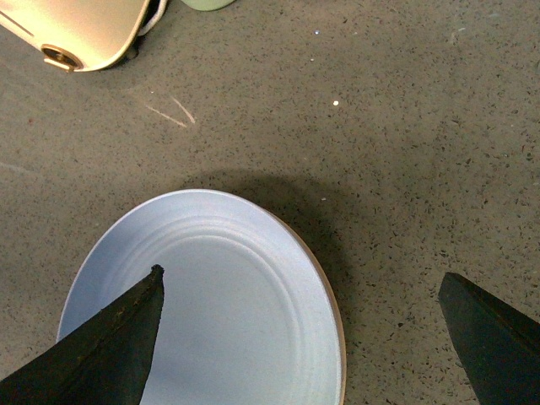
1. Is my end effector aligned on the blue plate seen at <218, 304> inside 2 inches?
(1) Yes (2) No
(2) No
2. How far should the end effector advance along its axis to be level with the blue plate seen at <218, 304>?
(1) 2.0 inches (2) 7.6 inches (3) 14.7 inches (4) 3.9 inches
(4) 3.9 inches
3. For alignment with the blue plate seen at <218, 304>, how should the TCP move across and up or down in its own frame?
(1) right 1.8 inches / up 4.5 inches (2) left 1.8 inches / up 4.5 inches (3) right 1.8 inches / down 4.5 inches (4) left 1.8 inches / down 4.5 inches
(4) left 1.8 inches / down 4.5 inches
